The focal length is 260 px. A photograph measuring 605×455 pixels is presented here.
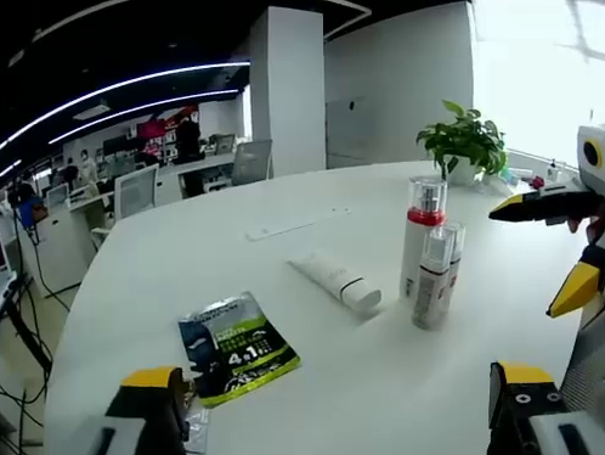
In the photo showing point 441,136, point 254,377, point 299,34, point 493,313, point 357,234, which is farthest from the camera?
point 299,34

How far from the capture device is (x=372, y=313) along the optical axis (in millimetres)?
304

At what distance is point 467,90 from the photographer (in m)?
1.860

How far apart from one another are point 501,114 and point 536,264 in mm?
2218

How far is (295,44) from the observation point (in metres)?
2.476

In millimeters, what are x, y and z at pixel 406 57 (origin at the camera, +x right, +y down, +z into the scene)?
(1106, -2014, 2329)

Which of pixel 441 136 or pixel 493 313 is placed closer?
pixel 493 313

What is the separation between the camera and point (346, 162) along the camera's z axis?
3597mm

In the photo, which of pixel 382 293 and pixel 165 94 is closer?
pixel 382 293

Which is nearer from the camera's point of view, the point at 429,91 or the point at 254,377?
the point at 254,377

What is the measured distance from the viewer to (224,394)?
20.8cm

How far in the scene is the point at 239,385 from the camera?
8.63 inches

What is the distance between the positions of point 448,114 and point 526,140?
33.26 inches

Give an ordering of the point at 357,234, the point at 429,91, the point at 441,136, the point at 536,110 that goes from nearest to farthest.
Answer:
the point at 357,234 → the point at 441,136 → the point at 536,110 → the point at 429,91

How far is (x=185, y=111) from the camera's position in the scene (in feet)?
13.863

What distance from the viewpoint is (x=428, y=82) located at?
219.9 cm

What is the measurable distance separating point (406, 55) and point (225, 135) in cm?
273.3

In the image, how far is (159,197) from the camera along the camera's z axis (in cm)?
198.4

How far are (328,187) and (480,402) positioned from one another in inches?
32.30

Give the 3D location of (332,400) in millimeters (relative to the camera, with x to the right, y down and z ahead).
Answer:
(23, 158, 196)

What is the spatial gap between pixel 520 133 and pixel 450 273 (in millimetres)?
2376

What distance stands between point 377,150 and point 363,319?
3102 millimetres

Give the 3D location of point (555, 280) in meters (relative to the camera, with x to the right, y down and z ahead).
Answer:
(0.453, 0.084, 0.284)
